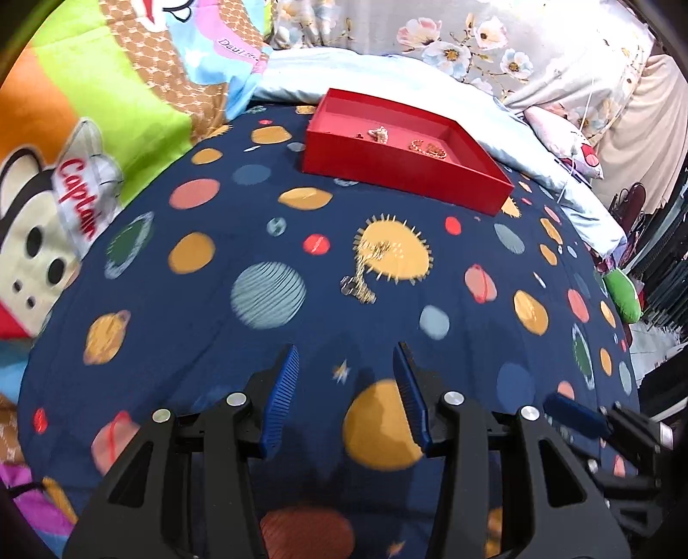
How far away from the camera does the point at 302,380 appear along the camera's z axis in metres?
0.14

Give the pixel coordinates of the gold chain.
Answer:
(363,291)

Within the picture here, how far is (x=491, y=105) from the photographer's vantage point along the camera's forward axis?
0.87 m

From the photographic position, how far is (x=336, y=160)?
247mm

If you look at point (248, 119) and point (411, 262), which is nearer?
point (411, 262)

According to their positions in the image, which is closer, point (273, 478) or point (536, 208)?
point (273, 478)

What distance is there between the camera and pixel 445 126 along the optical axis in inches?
16.02

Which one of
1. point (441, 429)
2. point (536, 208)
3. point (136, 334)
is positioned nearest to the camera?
point (441, 429)

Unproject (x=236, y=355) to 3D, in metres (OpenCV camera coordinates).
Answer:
(-0.061, 0.043, 0.137)

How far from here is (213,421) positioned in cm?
6.4

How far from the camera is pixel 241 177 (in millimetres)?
238

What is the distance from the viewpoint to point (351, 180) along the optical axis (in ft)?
0.87

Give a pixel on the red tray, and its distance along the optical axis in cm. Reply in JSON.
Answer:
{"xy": [400, 171], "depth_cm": 25.3}

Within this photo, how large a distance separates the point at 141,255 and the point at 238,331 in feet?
0.35

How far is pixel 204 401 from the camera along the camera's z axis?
0.12 metres

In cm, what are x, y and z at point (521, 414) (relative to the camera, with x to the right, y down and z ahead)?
(5.6, 4.3, 6.2)

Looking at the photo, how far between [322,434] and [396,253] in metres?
0.15

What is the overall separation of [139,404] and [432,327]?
0.640 feet

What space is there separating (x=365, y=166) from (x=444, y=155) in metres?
0.19
